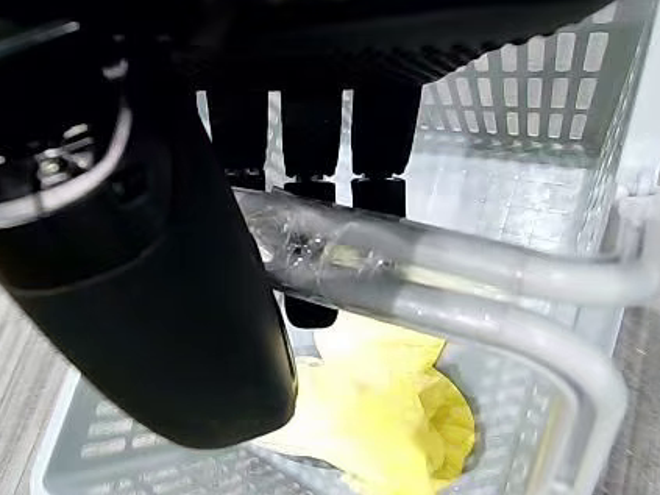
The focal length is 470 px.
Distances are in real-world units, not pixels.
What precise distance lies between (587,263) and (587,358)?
0.075 feet

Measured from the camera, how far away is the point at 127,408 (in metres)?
0.073

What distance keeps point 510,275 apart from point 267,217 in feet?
0.172

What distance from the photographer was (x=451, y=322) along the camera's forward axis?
97 mm

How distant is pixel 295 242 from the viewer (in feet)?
0.341

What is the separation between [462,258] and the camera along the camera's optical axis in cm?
9.7

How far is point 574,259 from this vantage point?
11.0 centimetres

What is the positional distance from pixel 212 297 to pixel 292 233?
0.140 feet

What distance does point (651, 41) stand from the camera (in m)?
0.216

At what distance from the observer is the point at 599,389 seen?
122 millimetres

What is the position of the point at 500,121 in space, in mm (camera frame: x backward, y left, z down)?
(-392, -133, -101)

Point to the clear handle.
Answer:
(461,266)

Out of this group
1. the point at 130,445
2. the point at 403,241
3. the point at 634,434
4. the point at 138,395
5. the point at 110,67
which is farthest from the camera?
the point at 634,434

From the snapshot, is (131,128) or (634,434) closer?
(131,128)

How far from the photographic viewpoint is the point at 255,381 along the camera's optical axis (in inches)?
3.04

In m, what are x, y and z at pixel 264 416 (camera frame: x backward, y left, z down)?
(-0.085, 0.012, 0.031)

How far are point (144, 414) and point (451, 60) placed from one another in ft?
0.237

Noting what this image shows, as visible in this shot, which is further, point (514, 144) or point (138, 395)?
point (514, 144)
